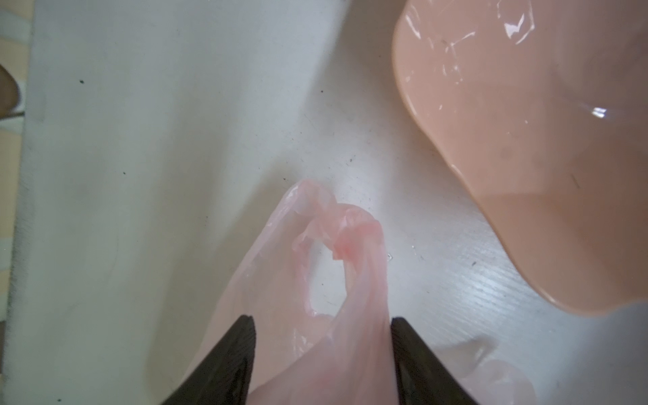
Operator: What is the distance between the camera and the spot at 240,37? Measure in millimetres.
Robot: 166 millimetres.
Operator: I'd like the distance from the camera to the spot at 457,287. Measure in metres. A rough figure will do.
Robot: 0.15 metres.
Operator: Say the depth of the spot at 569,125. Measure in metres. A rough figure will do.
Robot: 0.12 metres.
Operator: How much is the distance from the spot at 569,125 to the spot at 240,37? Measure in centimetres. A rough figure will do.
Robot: 21 centimetres.
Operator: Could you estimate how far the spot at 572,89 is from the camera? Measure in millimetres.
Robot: 119 millimetres.
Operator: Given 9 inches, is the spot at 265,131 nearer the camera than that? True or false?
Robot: True.
